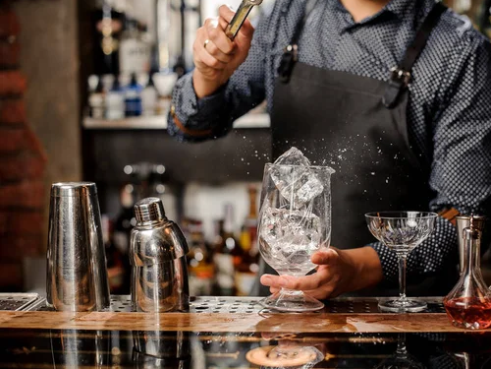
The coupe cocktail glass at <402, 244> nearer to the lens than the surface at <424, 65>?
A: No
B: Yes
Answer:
B
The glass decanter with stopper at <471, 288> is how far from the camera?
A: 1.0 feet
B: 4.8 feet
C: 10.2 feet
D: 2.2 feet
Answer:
B
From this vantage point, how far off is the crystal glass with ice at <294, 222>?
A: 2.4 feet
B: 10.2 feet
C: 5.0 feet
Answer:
C
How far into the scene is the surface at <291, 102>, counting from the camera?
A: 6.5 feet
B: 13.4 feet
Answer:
A
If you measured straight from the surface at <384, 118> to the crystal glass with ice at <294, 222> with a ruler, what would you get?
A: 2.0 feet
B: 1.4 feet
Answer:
B
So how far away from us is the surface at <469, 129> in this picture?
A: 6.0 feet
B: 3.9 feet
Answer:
A
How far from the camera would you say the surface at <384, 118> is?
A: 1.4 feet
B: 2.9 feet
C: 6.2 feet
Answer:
C
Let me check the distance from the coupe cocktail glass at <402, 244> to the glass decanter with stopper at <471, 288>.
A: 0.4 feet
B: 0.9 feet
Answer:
A
